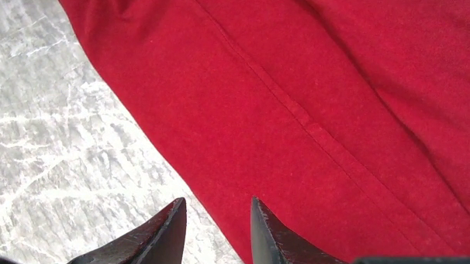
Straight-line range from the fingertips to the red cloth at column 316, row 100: 14.0 centimetres.
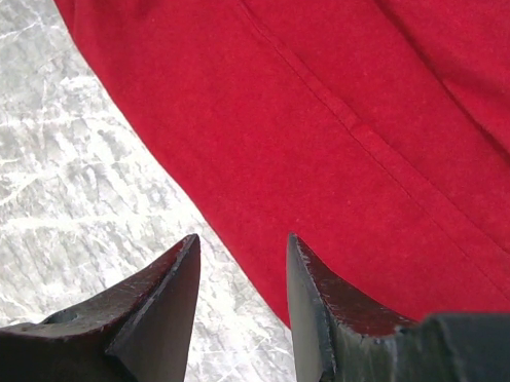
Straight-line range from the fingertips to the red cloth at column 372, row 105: 14.1 centimetres.
